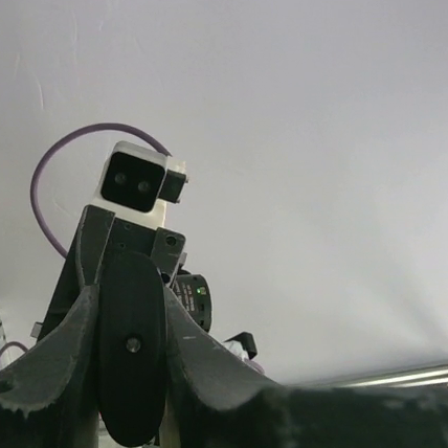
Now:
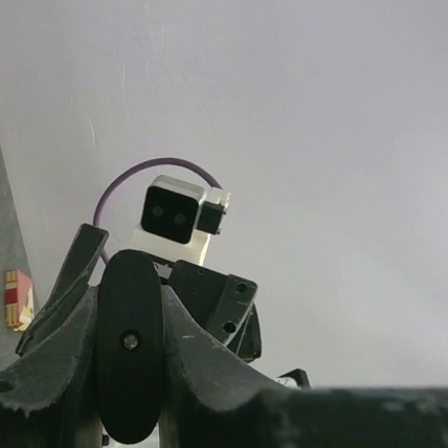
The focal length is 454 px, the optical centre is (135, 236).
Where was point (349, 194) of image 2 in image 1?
[293, 170]
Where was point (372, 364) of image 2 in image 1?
[305, 332]
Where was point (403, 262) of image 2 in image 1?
[338, 237]
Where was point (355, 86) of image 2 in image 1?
[305, 63]
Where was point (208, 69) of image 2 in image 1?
[164, 35]
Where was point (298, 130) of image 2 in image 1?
[250, 104]
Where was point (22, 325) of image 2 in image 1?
out of view
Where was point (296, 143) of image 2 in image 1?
[247, 117]
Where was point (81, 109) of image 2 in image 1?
[28, 67]
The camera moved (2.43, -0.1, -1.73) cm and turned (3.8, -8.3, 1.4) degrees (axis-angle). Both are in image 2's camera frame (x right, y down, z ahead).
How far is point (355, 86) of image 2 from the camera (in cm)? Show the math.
In image 1: (305, 63)
Lens distortion: small
Without the rotation = (305, 63) rotated by (-3.8, 8.3, -1.4) degrees = (375, 81)
Disparity in x = 375 − 355 = 20 px
Pixels from centre = 375 − 135 = 240 px
Depth = (focal length × move right − pixels from centre × move ahead) / disparity = (454 × 2.43 − 240 × (-1.73)) / 20 = (1103.22 − (-415.2)) / 20 = 1518.42 / 20 = 75.9 cm
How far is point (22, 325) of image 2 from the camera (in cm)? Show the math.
In image 1: out of view, so can't triangulate
Estimated depth ≈ 71.5 cm
